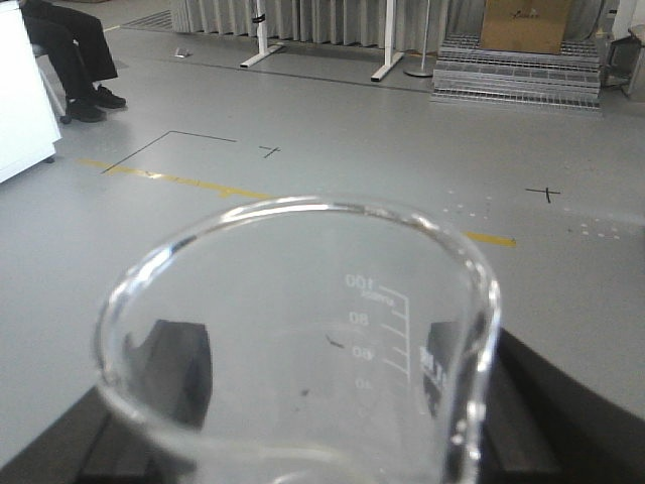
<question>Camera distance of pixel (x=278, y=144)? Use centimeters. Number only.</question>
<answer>266.1</answer>
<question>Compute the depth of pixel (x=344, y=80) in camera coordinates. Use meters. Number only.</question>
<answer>3.566</answer>
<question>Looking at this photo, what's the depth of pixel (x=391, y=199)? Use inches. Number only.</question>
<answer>84.7</answer>
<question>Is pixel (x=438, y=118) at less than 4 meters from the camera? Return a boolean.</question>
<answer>true</answer>
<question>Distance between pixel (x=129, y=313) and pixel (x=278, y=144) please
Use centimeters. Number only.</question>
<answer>256.9</answer>
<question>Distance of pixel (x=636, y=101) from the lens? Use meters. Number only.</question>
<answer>3.093</answer>
